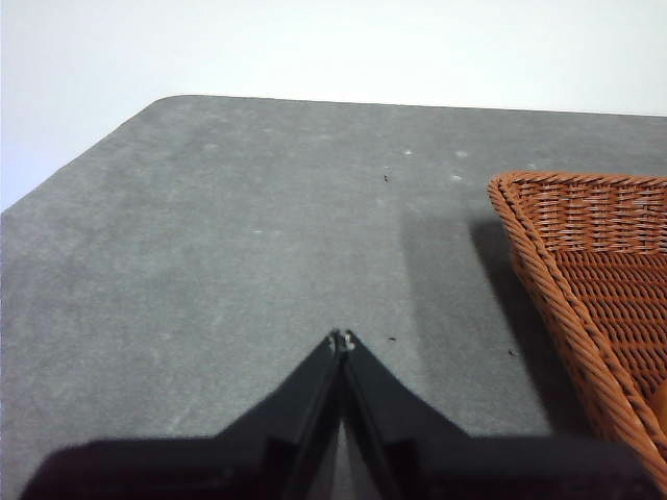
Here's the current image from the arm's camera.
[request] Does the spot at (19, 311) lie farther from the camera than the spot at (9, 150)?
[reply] Nope
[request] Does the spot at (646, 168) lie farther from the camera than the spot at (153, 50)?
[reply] Nope
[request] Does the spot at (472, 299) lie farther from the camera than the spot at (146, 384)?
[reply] Yep
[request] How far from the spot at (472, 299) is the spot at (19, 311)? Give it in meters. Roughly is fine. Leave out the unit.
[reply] 0.30
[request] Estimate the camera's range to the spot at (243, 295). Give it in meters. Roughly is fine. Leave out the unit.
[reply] 0.33
